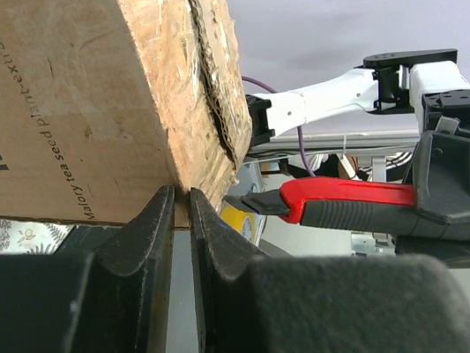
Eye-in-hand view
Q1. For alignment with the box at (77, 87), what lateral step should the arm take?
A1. left: 40 mm

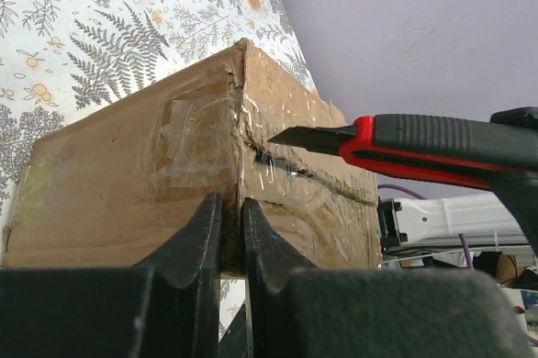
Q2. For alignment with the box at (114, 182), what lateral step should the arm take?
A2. left: 64 mm

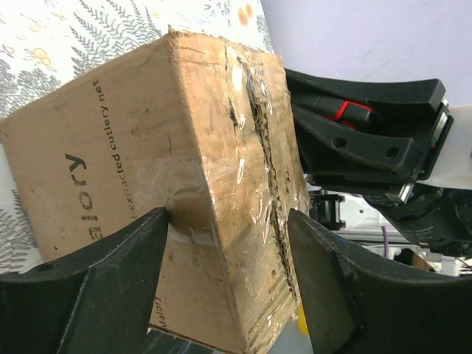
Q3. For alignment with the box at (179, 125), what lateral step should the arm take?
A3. left: 20 mm

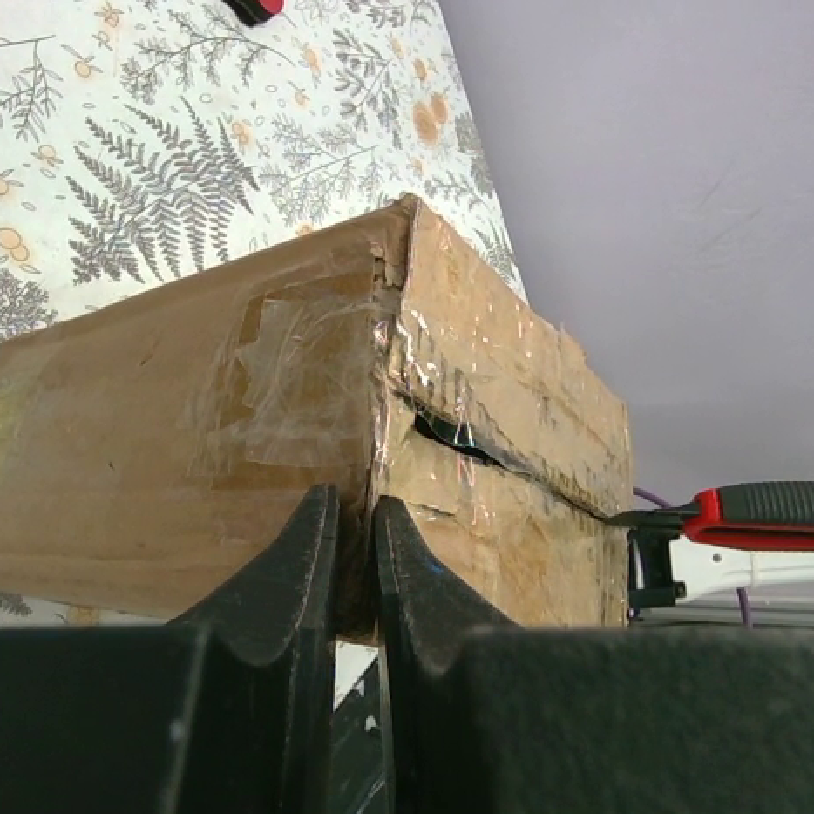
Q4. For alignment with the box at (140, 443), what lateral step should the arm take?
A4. left: 61 mm

